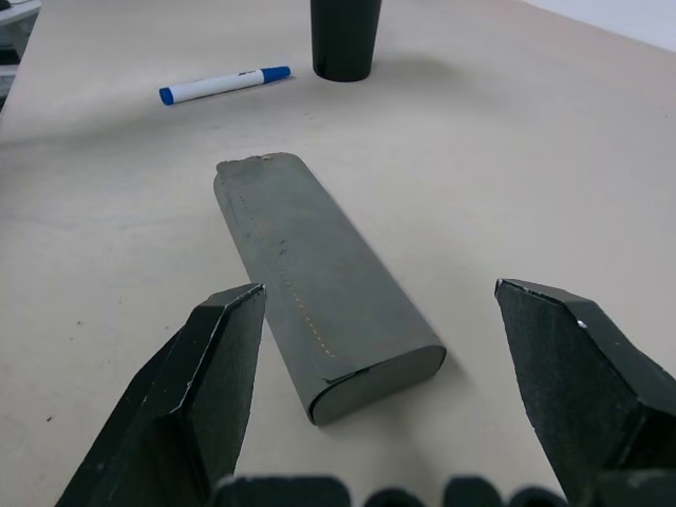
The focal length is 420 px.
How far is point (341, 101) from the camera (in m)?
0.344
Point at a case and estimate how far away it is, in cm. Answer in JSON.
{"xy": [316, 280], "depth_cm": 16.5}
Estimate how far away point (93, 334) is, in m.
0.176
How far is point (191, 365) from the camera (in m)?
0.065
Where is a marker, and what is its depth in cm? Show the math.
Location: (224, 85)
Opposite edges: (161, 97), (290, 69)
Size in the image = √((290 − 161)² + (97 − 69)²) = 132 px
True size ≈ 11.4 cm
Depth = focal length × true size ÷ size in the image = 420 × 11.4 ÷ 132 = 36.3 cm
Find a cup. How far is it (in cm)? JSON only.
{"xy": [344, 37], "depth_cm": 34.5}
